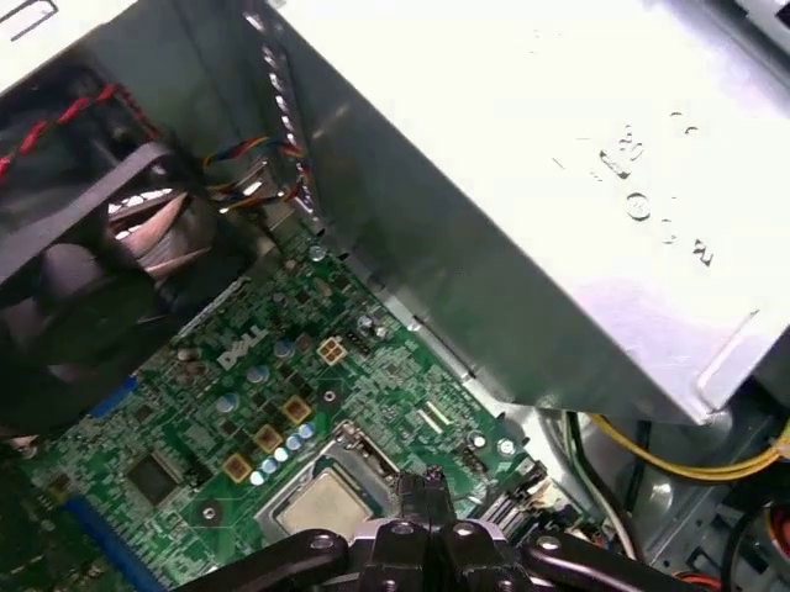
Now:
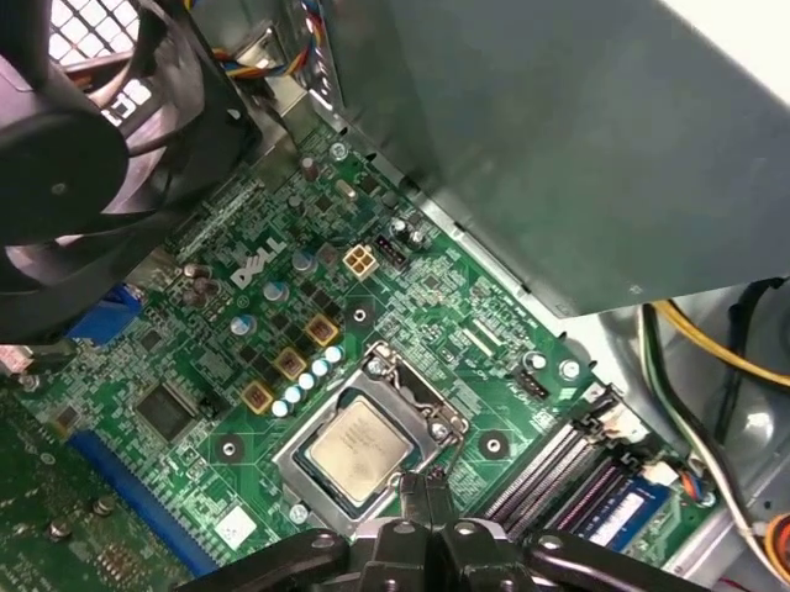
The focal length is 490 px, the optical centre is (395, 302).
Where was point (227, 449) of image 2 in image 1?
[207, 513]
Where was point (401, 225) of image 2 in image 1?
[368, 321]
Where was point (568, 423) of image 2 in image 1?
[502, 494]
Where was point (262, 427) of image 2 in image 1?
[239, 493]
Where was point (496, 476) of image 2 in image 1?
hidden
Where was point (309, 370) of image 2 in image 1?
[283, 444]
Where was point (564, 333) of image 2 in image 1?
[503, 414]
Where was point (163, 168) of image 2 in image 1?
[172, 283]
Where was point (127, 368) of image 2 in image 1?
[119, 438]
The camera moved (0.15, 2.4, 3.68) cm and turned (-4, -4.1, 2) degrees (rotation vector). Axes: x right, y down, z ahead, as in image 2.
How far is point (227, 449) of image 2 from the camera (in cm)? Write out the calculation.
Match in image 1: (207, 513)
Lens distortion: small
With the camera's turn undone = (207, 513) rotated by (4, 4.1, -2) degrees = (257, 475)
Disparity in x = 257 − 227 = 30 px
Pixels from centre = 257 − 395 = -138 px
Depth = (focal length × move right − pixels from centre × move ahead) ÷ disparity = (490 × 0.15 − (-138) × 3.68) ÷ 30 = (73.5 − (-507.84)) ÷ 30 = 581.34 ÷ 30 = 19.4 cm
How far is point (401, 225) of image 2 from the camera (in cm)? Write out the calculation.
Match in image 1: (368, 321)
Lens distortion: small
With the camera's turn undone = (368, 321) rotated by (4, 4.1, -2) degrees = (403, 287)
Disparity in y = 287 − 225 = 62 px
Pixels from centre = 287 − 302 = -15 px
Depth = (focal length × move down − pixels from centre × move ahead) ÷ disparity = (490 × 2.4 − (-15) × 3.68) ÷ 62 = (1176 − (-55.2)) ÷ 62 = 1231.2 ÷ 62 = 19.9 cm
